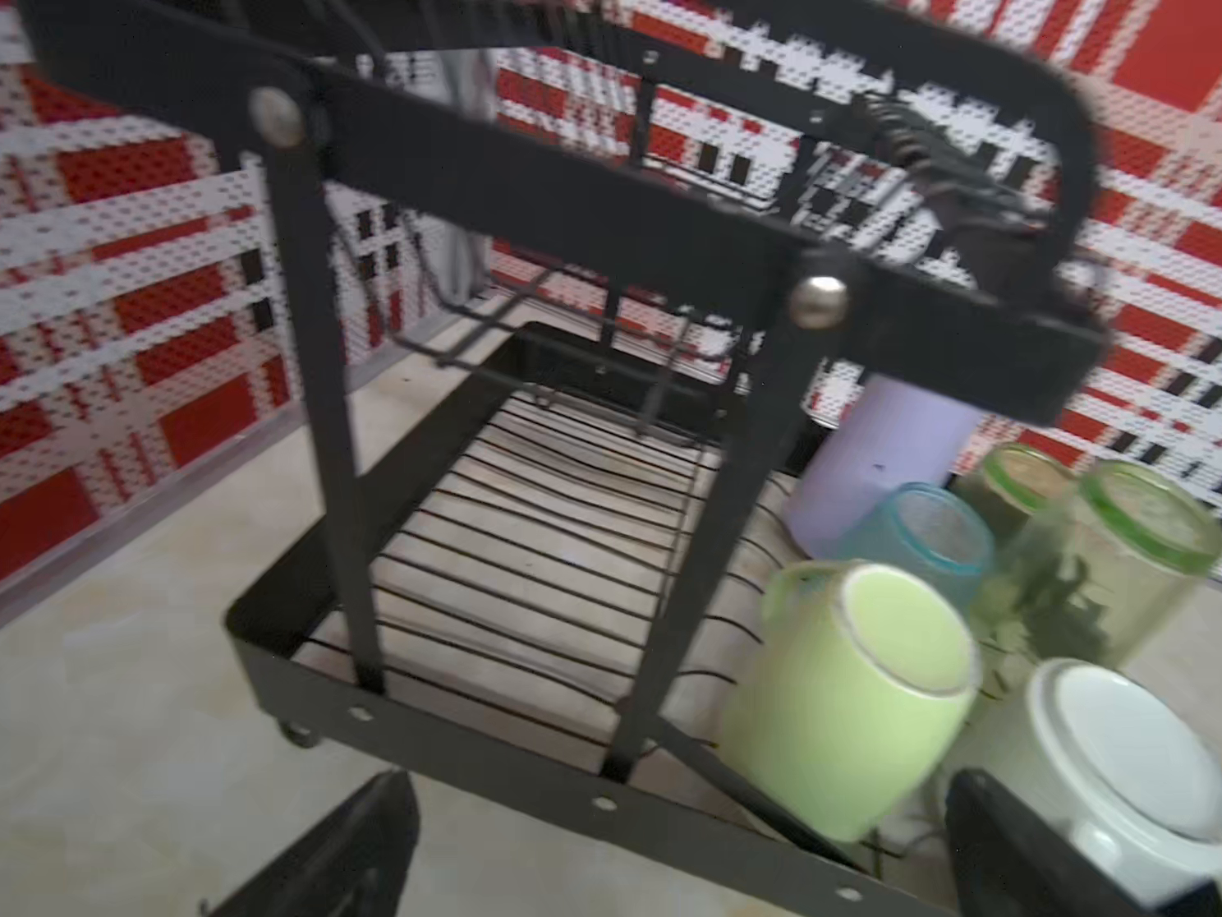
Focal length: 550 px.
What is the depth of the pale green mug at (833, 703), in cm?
21.6
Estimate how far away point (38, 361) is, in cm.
28.3
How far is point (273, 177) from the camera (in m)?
0.101
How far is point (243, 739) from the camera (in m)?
0.240
